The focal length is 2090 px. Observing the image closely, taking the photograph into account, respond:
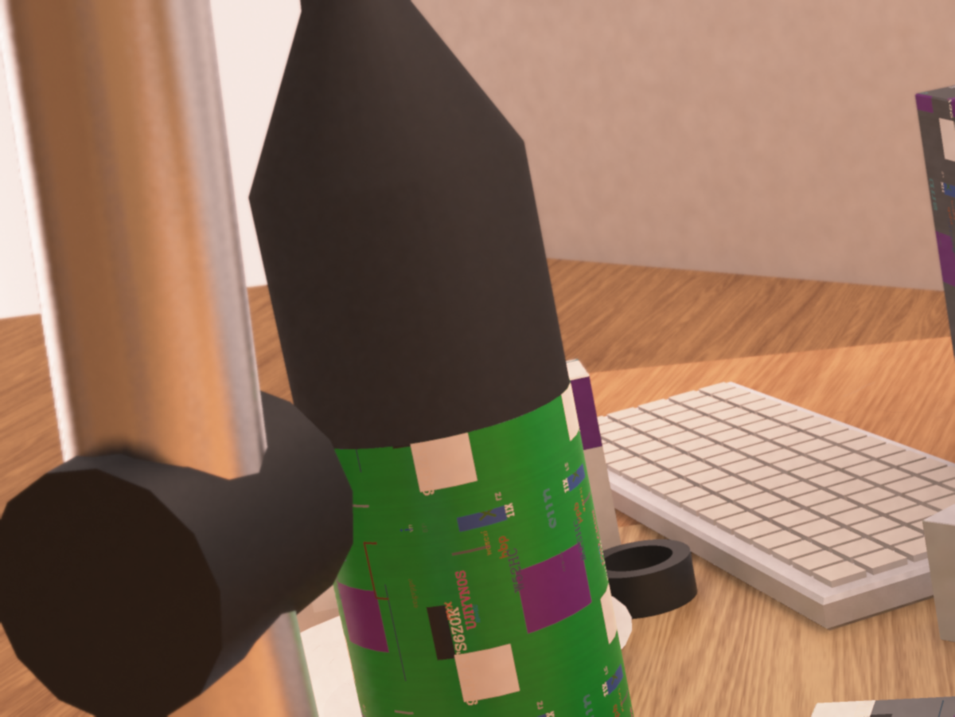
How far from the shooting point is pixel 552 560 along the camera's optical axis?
644 mm

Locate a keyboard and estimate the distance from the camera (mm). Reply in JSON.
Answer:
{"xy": [781, 498], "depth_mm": 966}

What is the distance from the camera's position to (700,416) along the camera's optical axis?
3.704 ft

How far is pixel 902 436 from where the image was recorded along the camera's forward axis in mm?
1079

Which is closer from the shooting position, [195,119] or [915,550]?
[195,119]

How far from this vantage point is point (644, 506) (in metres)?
1.005

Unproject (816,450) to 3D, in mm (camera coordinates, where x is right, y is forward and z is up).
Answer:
(166, 1025, -45)

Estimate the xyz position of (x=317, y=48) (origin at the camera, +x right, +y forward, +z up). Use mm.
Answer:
(-48, 625, 93)

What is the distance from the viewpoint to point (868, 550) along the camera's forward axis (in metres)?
0.869

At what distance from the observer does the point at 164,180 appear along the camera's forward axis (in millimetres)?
422

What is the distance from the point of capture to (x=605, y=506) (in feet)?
3.088

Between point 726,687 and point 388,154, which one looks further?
point 726,687

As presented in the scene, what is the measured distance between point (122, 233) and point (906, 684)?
44.2cm

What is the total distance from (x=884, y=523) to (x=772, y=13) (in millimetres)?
3749

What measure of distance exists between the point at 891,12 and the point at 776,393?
3.153m

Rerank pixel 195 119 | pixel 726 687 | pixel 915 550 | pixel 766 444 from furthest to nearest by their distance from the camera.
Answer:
pixel 766 444 > pixel 915 550 > pixel 726 687 > pixel 195 119

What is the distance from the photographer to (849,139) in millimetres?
4426

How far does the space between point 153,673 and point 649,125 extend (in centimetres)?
466.4
